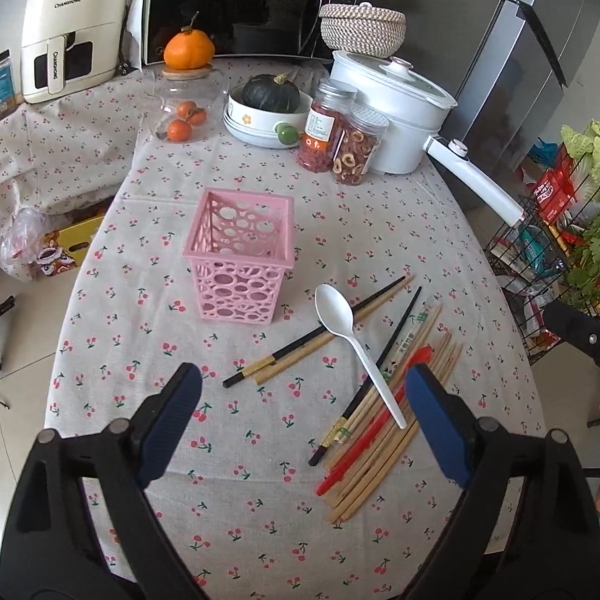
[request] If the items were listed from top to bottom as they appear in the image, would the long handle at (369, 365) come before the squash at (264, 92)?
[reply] No.
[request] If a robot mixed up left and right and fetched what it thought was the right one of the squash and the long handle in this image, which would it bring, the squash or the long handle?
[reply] The squash.
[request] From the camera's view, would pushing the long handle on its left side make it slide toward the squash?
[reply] No.
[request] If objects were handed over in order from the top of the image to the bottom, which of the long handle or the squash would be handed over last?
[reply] The long handle.
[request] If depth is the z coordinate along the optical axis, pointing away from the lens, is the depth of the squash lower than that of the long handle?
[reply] No.
